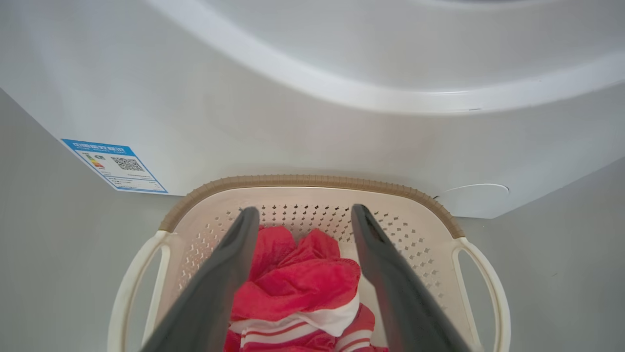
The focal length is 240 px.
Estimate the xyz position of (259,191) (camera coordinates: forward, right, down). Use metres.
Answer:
(0.252, -0.053, 0.023)

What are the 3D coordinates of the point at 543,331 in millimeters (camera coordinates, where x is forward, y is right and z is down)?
(331, 345, 239)

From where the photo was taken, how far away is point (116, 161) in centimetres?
24.5

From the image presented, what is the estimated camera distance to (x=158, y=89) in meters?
0.161

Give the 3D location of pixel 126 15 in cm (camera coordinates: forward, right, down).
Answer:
(11.7, -9.3, -7.8)

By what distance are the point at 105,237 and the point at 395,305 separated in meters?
0.381

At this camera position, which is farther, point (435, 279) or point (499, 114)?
point (435, 279)

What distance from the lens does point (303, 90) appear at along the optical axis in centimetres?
17.0

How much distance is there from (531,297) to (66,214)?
0.685m

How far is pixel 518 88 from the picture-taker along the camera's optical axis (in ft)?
0.577

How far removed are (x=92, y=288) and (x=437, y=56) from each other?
1.398 feet

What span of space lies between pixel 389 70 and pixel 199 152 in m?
0.180

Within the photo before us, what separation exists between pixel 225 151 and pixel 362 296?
0.242m

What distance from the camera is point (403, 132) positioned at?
20.4 cm

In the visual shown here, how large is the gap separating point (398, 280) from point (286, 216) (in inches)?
9.17

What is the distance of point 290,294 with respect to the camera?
0.719 feet

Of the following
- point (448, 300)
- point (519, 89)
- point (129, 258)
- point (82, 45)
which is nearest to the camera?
point (82, 45)

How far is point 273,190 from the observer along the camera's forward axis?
0.254 m

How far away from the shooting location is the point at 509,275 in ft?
1.203

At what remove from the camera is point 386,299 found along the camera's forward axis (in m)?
0.068

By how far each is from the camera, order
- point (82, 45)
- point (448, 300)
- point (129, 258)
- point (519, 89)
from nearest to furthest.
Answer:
point (82, 45) < point (519, 89) < point (448, 300) < point (129, 258)

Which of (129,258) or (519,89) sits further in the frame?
(129,258)

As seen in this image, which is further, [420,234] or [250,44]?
[420,234]
